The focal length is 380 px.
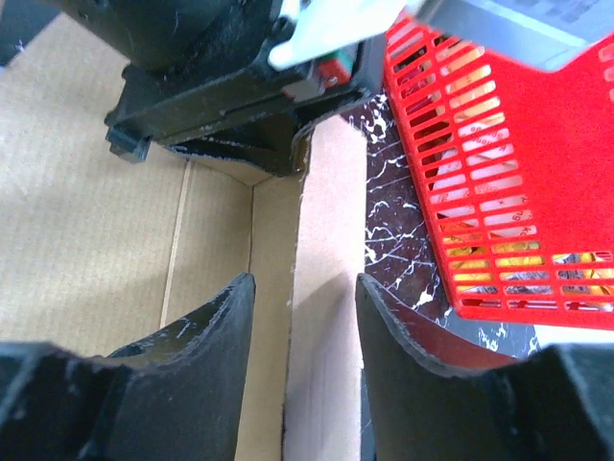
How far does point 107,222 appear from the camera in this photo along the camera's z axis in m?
0.179

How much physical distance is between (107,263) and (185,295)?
0.139 feet

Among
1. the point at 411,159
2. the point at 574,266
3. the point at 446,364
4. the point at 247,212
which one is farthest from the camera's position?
the point at 411,159

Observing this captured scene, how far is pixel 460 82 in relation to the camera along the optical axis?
0.358 m

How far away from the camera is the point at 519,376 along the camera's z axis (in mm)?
41

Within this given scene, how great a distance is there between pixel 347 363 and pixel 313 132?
0.302 feet

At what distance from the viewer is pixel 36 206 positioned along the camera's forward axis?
16.0 centimetres

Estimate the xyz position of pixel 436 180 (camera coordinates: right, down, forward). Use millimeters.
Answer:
(132, -57, 396)

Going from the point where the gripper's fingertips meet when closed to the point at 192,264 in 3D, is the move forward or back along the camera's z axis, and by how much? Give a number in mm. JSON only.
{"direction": "forward", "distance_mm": 58}

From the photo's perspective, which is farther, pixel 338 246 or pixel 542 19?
pixel 338 246

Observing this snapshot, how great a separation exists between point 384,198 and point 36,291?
0.972 ft

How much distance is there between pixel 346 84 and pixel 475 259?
336mm

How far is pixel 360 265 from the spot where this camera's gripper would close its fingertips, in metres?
0.027

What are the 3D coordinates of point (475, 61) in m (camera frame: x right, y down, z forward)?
(0.150, -0.158, 0.340)

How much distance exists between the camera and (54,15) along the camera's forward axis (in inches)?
7.11

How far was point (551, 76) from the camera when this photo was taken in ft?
0.994

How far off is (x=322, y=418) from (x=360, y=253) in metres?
0.067

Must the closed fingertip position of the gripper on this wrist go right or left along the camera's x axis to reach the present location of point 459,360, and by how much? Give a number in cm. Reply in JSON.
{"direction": "right", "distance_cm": 2.8}

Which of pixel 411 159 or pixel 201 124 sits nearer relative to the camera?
pixel 201 124

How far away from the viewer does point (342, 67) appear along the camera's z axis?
0.092 metres

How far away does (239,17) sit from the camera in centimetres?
9.7

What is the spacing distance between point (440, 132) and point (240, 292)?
12.79 inches

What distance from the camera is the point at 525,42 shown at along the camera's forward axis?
7.5cm

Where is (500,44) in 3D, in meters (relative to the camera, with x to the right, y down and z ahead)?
(0.039, -0.039, 0.076)

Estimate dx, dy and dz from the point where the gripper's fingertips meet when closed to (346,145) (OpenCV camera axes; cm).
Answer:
(1.8, -5.9, 1.8)

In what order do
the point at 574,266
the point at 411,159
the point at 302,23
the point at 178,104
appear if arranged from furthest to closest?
1. the point at 411,159
2. the point at 574,266
3. the point at 178,104
4. the point at 302,23

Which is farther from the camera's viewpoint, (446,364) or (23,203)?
(23,203)
